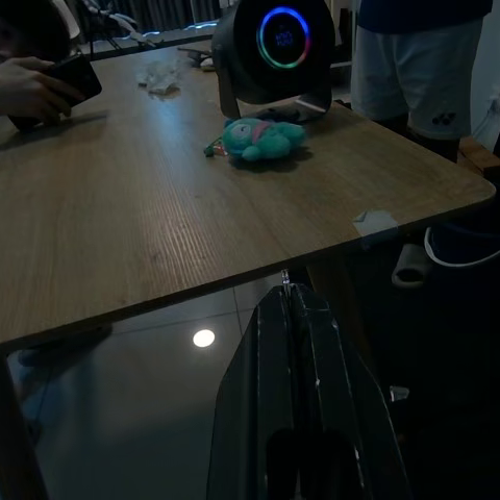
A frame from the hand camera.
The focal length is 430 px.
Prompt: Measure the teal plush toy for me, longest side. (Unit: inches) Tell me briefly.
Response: close to 3.5 inches

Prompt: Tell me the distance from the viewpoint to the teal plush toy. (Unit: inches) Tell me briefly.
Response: 17.7 inches, roughly.

